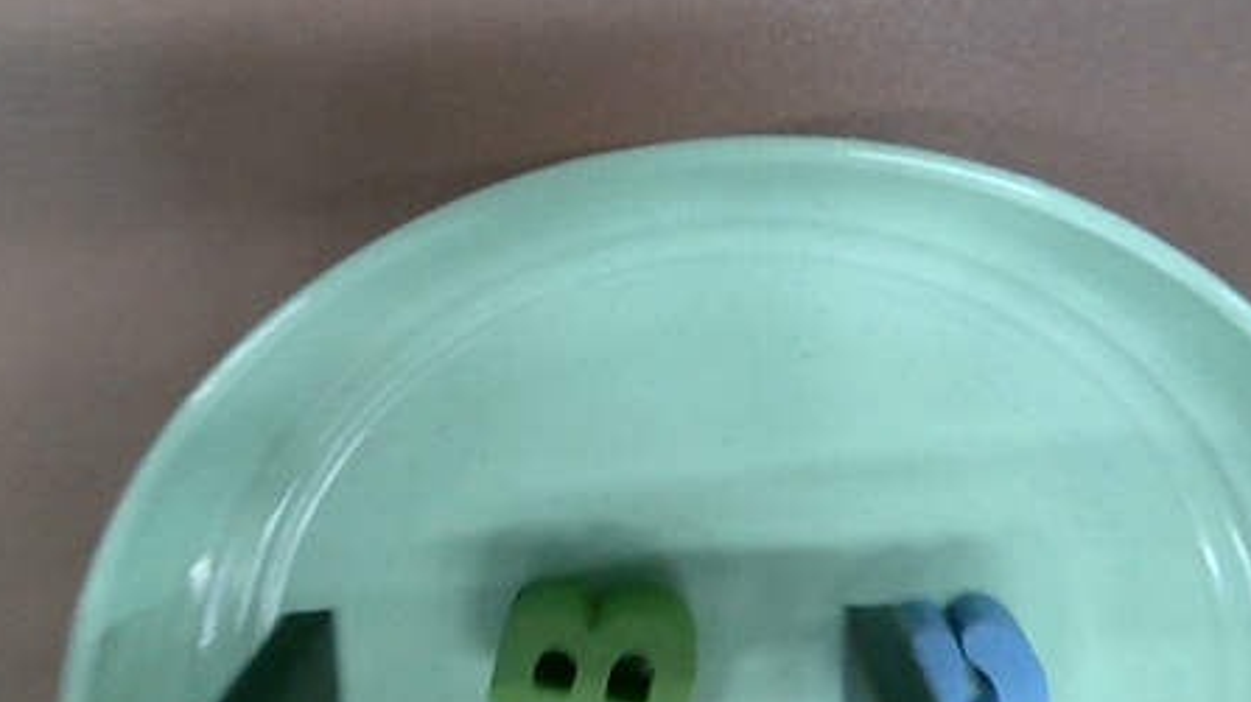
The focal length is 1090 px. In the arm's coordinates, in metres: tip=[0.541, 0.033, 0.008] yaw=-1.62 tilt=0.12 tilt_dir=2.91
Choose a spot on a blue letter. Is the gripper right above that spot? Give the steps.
Blue letter: at (989, 664)
Going straight down, the gripper lands at: (590, 644)
Offset right in the image ≈ 0.061 m
Offset up in the image ≈ -0.005 m
Image right, in the arm's axes = (cos(yaw), sin(yaw)) = (cos(-1.62), sin(-1.62)) = (-0.049, -0.999)
Image up, in the arm's axes = (-sin(yaw), cos(yaw)) = (0.999, -0.049)
Move = offset right · image right + offset up · image up = 0.061 · (-0.049, -0.999) + (-0.005) · (0.999, -0.049) = (-0.008, -0.061) m
New position = tip + move = (0.541, 0.033) + (-0.008, -0.061) = (0.533, -0.028) m
Length of the move = √((-0.008)² + (-0.061)²) = 0.062 m
Lined up (within 0.02 m)? 0.062 ≥ 0.02, so no
